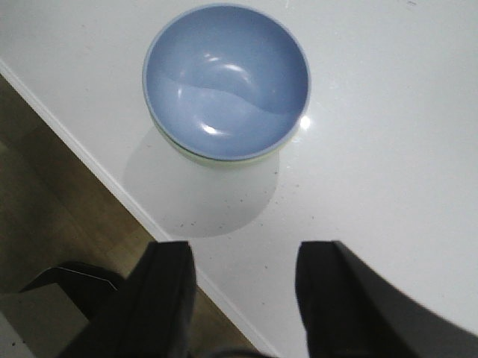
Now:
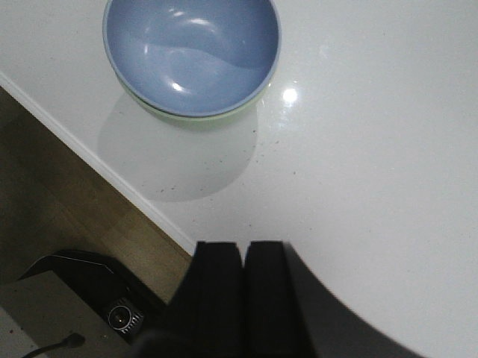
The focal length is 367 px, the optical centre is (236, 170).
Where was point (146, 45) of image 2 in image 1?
[180, 86]
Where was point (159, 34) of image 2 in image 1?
[193, 76]
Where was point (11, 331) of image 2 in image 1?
[13, 344]
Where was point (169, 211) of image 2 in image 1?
hidden
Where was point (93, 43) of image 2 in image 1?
[128, 77]
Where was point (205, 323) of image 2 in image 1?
on the gripper
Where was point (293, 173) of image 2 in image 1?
[311, 218]
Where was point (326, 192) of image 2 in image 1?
[342, 239]
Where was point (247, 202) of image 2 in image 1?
[265, 244]
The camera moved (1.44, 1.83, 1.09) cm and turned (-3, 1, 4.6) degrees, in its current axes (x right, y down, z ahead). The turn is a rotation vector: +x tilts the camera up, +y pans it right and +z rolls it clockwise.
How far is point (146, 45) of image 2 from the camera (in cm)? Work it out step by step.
In image 1: (180, 86)
Lens distortion: small
Corrected for the turn = (180, 86) rotated by (3, -1, -4.6) degrees = (165, 70)
Parallax in y = 70 - 45 = 25 px
Pixels from centre = 70 - 170 = -100 px
Depth = (focal length * move down - pixels from centre * move ahead) / parallax = (367 * 1.83 - (-100) * 1.09) / 25 = (671.61 - (-109)) / 25 = 780.61 / 25 = 31.2 cm
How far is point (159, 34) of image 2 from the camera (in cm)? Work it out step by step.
In image 1: (193, 76)
Lens distortion: small
Corrected for the turn = (193, 76) rotated by (3, -1, -4.6) degrees = (177, 59)
Parallax in y = 59 - 34 = 25 px
Pixels from centre = 59 - 170 = -111 px
Depth = (focal length * move down - pixels from centre * move ahead) / parallax = (367 * 1.83 - (-111) * 1.09) / 25 = (671.61 - (-120.99)) / 25 = 792.6 / 25 = 31.7 cm
